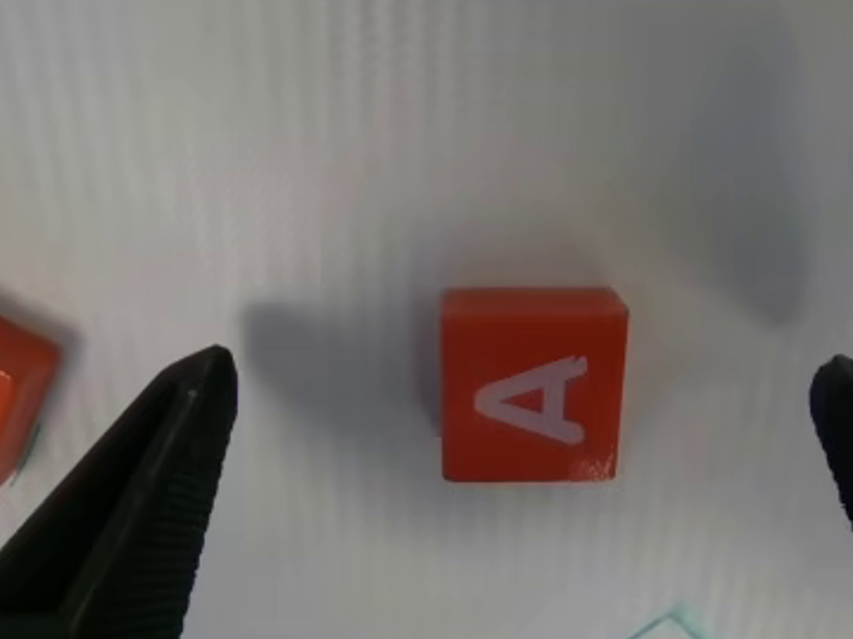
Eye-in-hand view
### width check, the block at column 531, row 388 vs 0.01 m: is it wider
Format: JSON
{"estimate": true}

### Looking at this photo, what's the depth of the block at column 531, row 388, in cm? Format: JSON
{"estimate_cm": 12.1}

